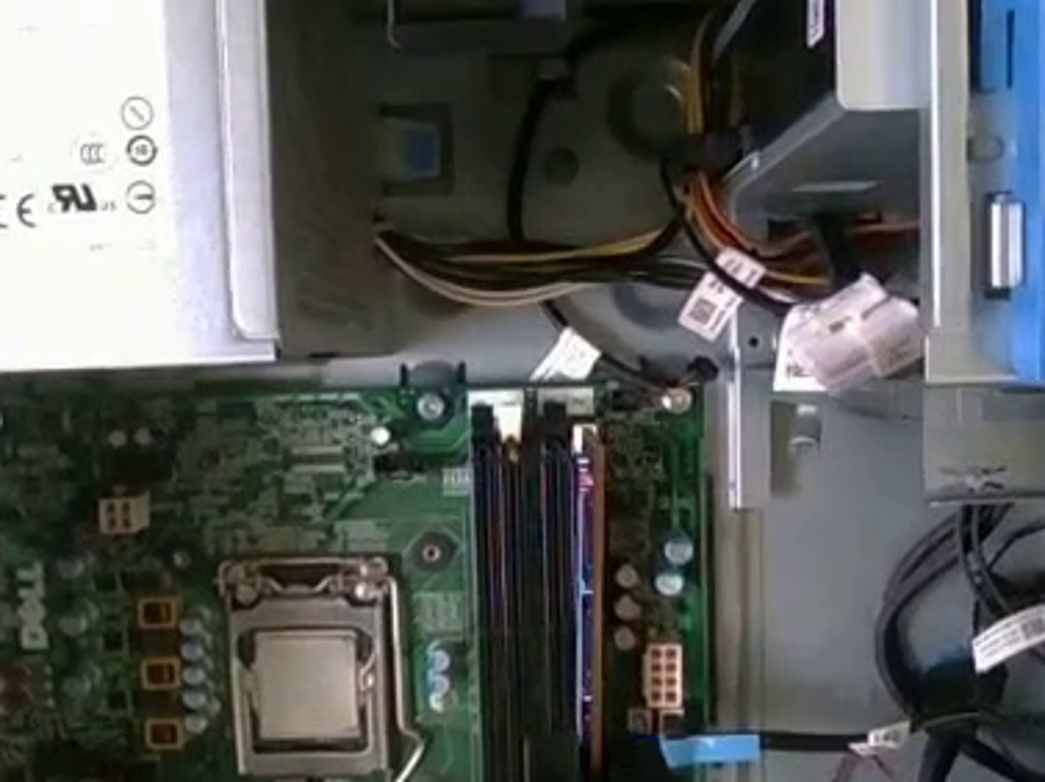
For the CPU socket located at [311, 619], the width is 4.8 cm.
